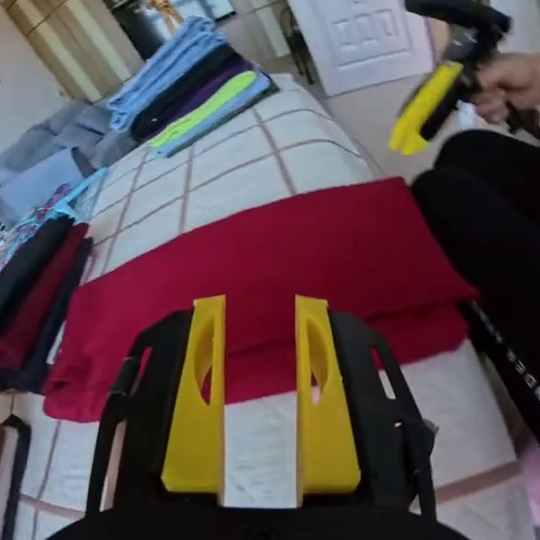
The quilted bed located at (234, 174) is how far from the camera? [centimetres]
55.4

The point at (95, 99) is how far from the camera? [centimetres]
329.8

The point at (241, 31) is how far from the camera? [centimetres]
293.7

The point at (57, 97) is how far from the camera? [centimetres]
292.1

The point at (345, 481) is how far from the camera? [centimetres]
5.7

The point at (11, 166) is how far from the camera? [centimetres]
183.4

